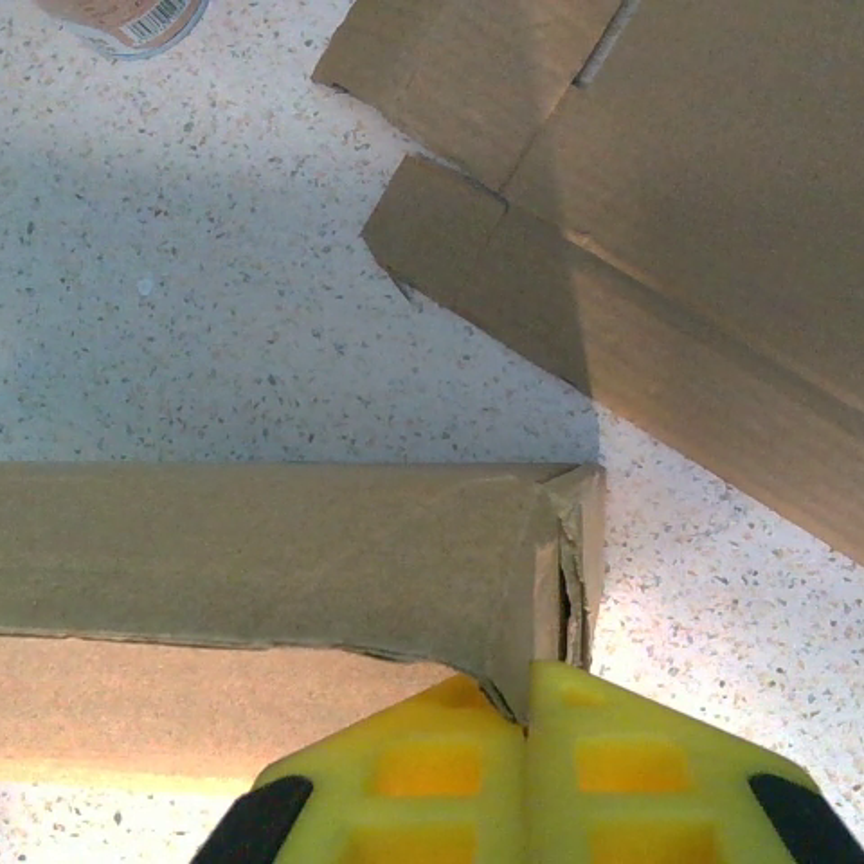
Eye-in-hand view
The sideways direction that takes the gripper away from the can at pixel [112, 36] is right.
Increasing the gripper's distance from the cardboard box at pixel [792, 238] requires a lateral move to the left.
For the cardboard box at pixel [792, 238] versus the can at pixel [112, 36] in the camera frame, the vertical direction is down.
